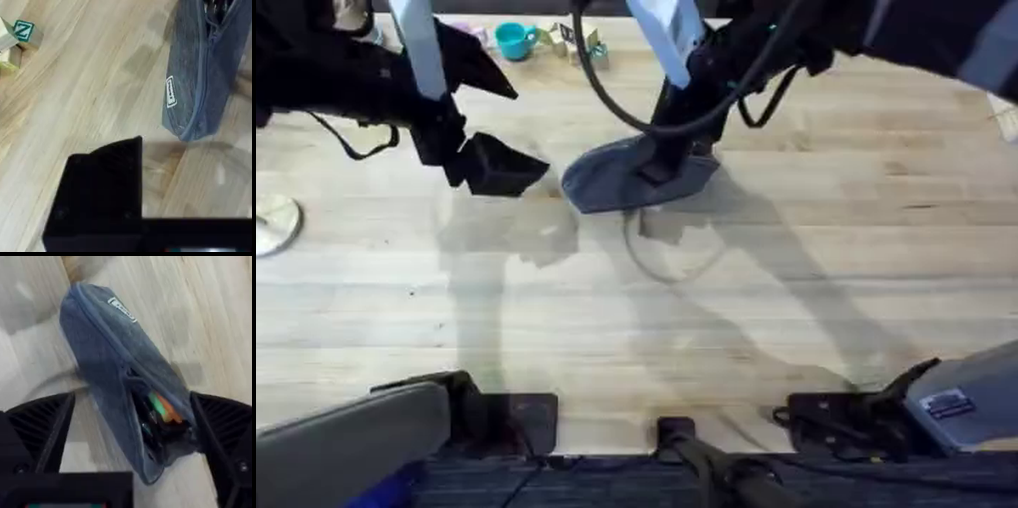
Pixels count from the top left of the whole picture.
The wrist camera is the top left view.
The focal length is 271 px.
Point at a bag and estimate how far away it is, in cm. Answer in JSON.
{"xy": [200, 68], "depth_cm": 29.1}
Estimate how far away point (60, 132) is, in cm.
38.8
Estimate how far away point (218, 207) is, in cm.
35.2
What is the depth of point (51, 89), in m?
0.401
